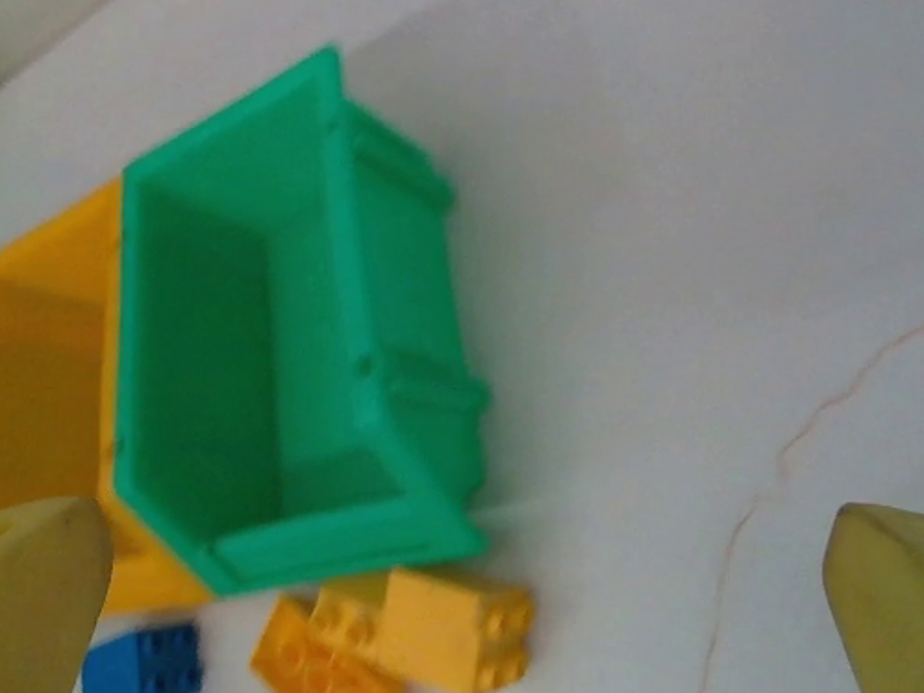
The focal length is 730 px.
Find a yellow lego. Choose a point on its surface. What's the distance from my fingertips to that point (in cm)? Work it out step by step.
Where the fingertips would meet: pixel (468, 536), depth: about 9.4 cm
Yellow lego: pixel (454, 627), depth: about 23.1 cm
Forward = object depth - fingertip depth = 23.1 - 9.4 = 13.7 cm
Right of the fingertips: about -0.2 cm
Down from the fingertips: about 7.8 cm
Total distance = sqrt(forward^2 + right^2 + down^2) = sqrt(13.7^2 + (-0.2)^2 + 7.8^2) = 15.8 cm
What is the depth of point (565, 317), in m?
0.27
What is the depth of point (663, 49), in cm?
28.2
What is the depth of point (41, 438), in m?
0.36
